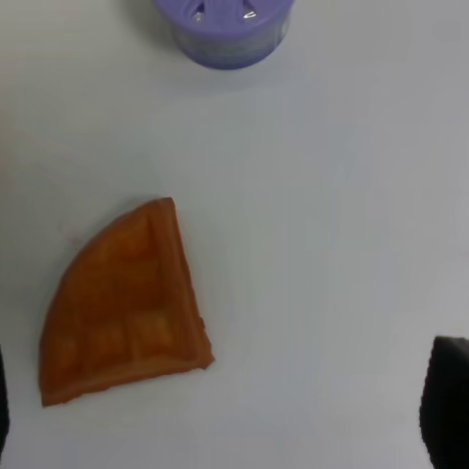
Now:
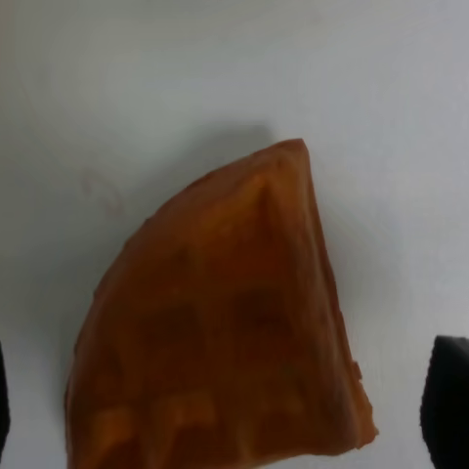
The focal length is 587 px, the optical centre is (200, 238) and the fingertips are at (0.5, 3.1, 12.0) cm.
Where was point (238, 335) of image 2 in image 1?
[135, 292]
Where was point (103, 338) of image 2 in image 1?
[64, 294]
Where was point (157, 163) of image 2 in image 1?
[100, 216]
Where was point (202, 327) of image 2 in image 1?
[117, 288]
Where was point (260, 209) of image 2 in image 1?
[149, 231]
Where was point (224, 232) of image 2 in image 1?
[129, 240]
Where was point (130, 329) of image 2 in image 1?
[79, 289]
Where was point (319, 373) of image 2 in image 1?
[177, 314]
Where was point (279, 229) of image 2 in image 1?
[157, 239]
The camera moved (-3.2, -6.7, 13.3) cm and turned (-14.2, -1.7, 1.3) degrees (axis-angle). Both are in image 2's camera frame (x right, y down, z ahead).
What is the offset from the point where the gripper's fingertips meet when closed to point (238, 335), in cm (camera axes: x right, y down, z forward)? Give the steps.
In image 1: (135, 292)
Lens distortion: small
Corrected for the turn = (135, 292) rotated by (14.2, 1.7, -1.3) degrees = (152, 147)
Parallax in y = 147 − 335 = -188 px
Pixels from centre = 147 − 238 = -91 px
Depth = (focal length × move down − pixels from centre × move ahead) ÷ parallax = (587 × (-6.7) − (-91) × 13.3) ÷ (-188) = (-3932.9 − (-1210.3)) ÷ (-188) = -2722.6 ÷ (-188) = 14.5 cm
Right of the camera = (x − centre x) × depth ÷ focal length = (238 − 200) × 14.5 ÷ 587 = 0.9 cm
Down from the camera = (y − centre y) × depth ÷ focal length = (335 − 238) × 14.5 ÷ 587 = 2.4 cm
From the fingertips = (right, down, depth) − fingertips = (0.9, 2.4, 14.5) − (0.5, 3.1, 12.0) = (0.4, -0.7, 2.5) cm
Between the fingers? no
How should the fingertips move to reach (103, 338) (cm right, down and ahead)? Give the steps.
In image 1: (64, 294)
Lens distortion: small
Corrected for the turn = (64, 294) rotated by (14.2, 1.7, -1.3) degrees = (81, 151)
Parallax in y = 151 − 338 = -187 px
Pixels from centre = 151 − 238 = -87 px
Depth = (focal length × move down − pixels from centre × move ahead) ÷ parallax = (587 × (-6.7) − (-87) × 13.3) ÷ (-187) = (-3932.9 − (-1157.1)) ÷ (-187) = -2775.8 ÷ (-187) = 14.8 cm
Right of the camera = (x − centre x) × depth ÷ focal length = (103 − 200) × 14.8 ÷ 587 = -2.4 cm
Down from the camera = (y − centre y) × depth ÷ focal length = (338 − 238) × 14.8 ÷ 587 = 2.5 cm
From the fingertips = (right, down, depth) − fingertips = (-2.4, 2.5, 14.8) − (0.5, 3.1, 12.0) = (-2.9, -0.6, 2.8) cm
Between the fingers? no
